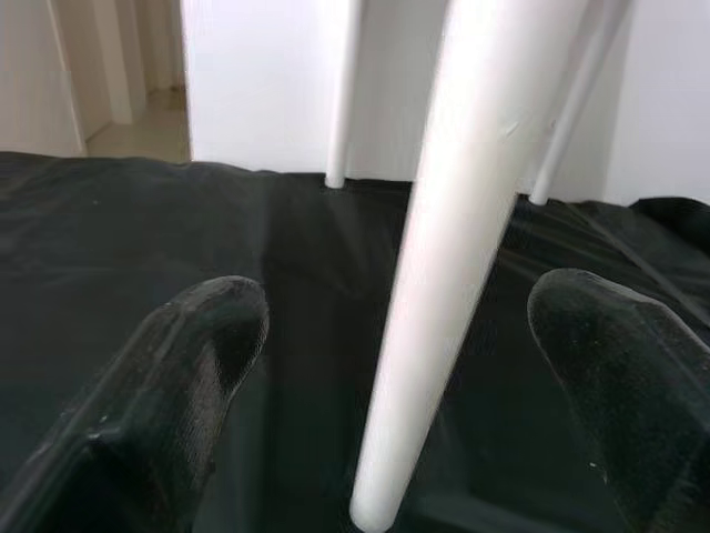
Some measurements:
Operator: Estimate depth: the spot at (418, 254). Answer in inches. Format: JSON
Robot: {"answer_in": 6}
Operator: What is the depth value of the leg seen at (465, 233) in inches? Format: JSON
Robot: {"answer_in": 6}
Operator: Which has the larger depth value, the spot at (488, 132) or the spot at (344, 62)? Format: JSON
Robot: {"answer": "spot at (344, 62)"}
